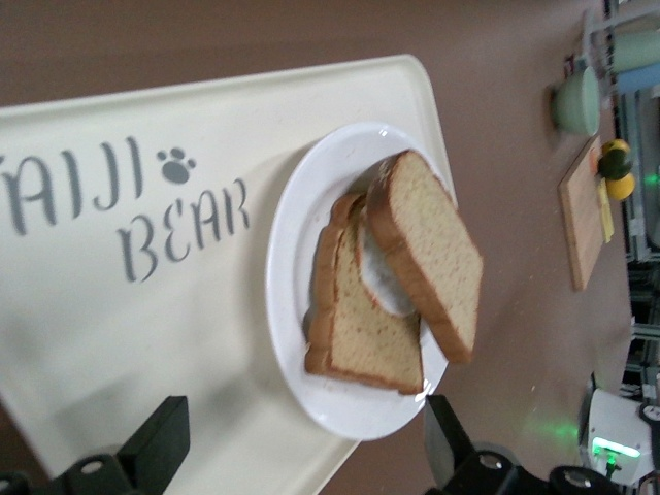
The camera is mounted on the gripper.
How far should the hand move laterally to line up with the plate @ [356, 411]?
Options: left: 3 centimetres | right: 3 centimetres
right: 3 centimetres
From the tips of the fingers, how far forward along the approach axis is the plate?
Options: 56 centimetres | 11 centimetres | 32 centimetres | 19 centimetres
11 centimetres
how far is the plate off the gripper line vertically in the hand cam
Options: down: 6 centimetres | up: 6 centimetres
down: 6 centimetres
